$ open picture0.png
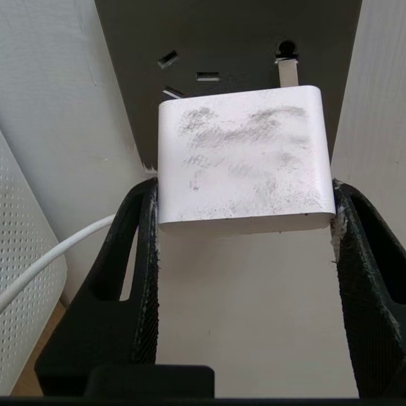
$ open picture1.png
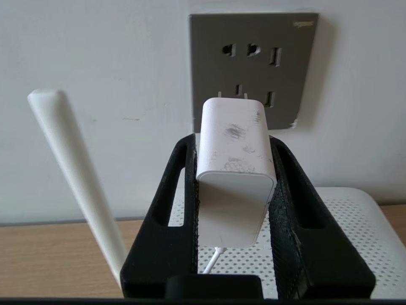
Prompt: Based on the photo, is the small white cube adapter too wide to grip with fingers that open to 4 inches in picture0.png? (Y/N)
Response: N

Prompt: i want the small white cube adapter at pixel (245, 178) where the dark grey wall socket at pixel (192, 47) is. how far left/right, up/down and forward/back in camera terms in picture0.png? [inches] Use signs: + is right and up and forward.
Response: [-0.7, 2.0, 0.6]

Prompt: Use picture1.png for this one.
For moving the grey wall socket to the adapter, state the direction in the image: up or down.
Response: down

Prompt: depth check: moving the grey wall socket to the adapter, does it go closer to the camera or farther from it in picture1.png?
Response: closer

